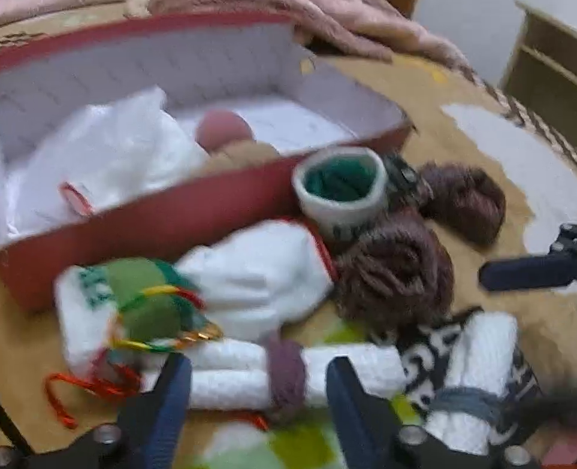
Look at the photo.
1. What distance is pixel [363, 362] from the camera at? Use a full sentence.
The scene depth at pixel [363, 362] is 14.0 centimeters.
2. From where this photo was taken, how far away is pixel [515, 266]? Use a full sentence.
In this image, the depth of pixel [515, 266] is roughly 15.6 centimeters.
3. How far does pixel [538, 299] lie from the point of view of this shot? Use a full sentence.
In camera coordinates, pixel [538, 299] has a depth of 22.1 centimeters.
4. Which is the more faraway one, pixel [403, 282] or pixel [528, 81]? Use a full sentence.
Of pixel [403, 282] and pixel [528, 81], the one sitting further away is pixel [528, 81].
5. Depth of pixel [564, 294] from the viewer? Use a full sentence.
The camera is separated from pixel [564, 294] by 23.1 centimeters.
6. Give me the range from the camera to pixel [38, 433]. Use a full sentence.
The distance between the lens and pixel [38, 433] is 10.7 centimeters.
